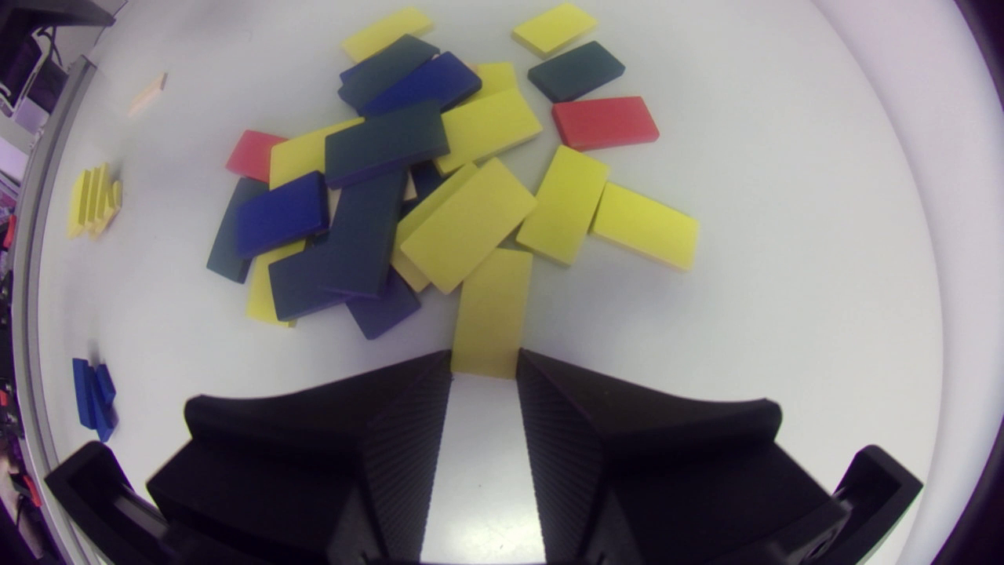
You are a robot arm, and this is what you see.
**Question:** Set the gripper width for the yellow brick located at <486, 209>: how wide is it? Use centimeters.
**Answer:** 2.0cm

